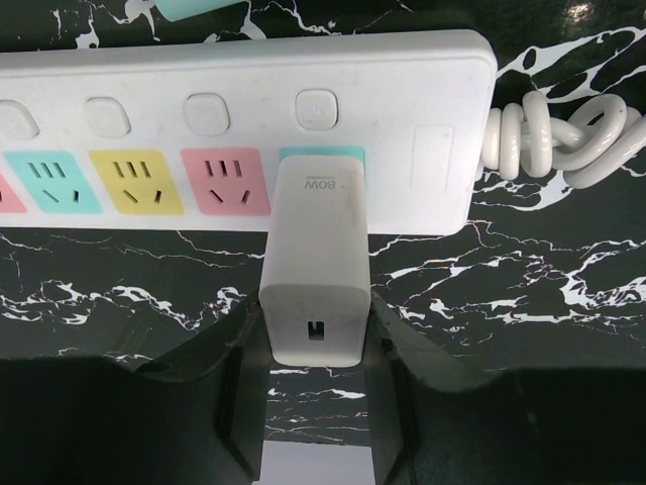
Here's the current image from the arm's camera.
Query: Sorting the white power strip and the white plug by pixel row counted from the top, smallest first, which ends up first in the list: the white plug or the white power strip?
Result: the white power strip
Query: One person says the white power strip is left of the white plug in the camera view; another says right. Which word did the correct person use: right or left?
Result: left
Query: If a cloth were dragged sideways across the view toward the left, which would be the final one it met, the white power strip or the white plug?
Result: the white power strip
